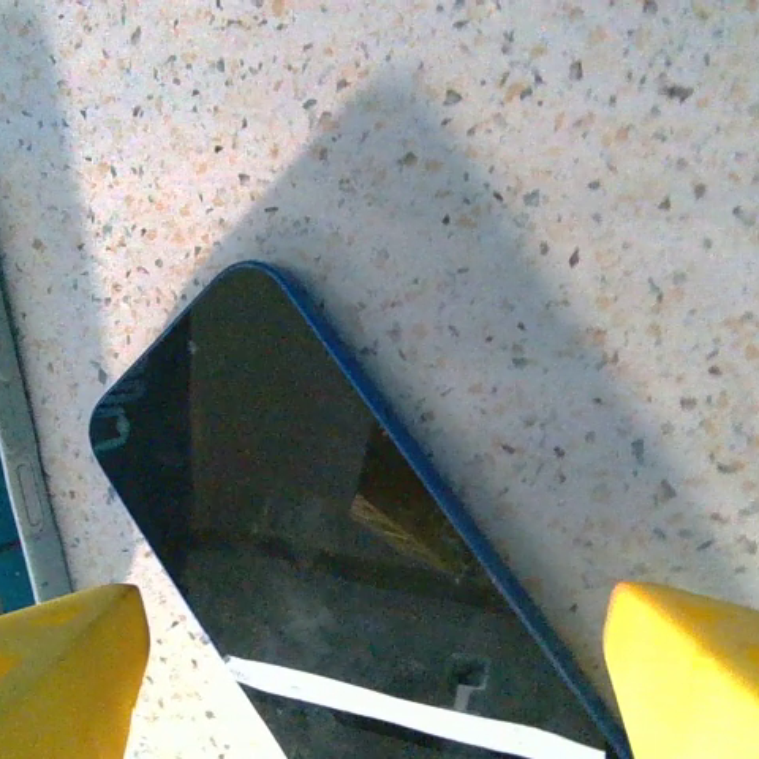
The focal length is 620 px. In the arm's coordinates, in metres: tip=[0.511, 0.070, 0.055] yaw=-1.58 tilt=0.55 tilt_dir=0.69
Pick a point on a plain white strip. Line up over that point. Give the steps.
Plain white strip: pixel (380, 707)
Spot straight below the gripper: (436, 549)
Error right in the picture ≈ -0.014 m
Error up in the picture ≈ -0.037 m
Picture right, in the arm's axes = (cos(yaw), sin(yaw)) = (cos(-1.58), sin(-1.58)) = (-0.009, -1.000)
Picture up, in the arm's axes = (-sin(yaw), cos(yaw)) = (1.000, -0.009)
Move = error right × picture right + error up × picture up = -0.014 × (-0.009, -1.000) + (-0.037) × (1.000, -0.009) = (-0.037, 0.014) m
Target = tip + move = (0.511, 0.070) + (-0.037, 0.014) = (0.474, 0.084) m
Distance to move = √((-0.037)² + 0.014²) = 0.040 m
Lined up before the move (within 0.02 m)? 0.040 ≥ 0.02, so no
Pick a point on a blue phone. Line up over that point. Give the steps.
Blue phone: pixel (317, 522)
Spot straight below the gripper: (436, 549)
Error right in the picture ≈ -0.027 m
Error up in the picture ≈ 0.004 m
Picture right, in the arm's axes = (cos(yaw), sin(yaw)) = (cos(-1.58), sin(-1.58)) = (-0.009, -1.000)
Picture up, in the arm's axes = (-sin(yaw), cos(yaw)) = (1.000, -0.009)
Move = error right × picture right + error up × picture up = -0.027 × (-0.009, -1.000) + 0.004 × (1.000, -0.009) = (0.004, 0.027) m
Target = tip + move = (0.511, 0.070) + (0.004, 0.027) = (0.515, 0.097) m
Distance to move = √(0.004² + 0.027²) = 0.027 m
Lined up before the move (within 0.02 m)? 0.027 ≥ 0.02, so no
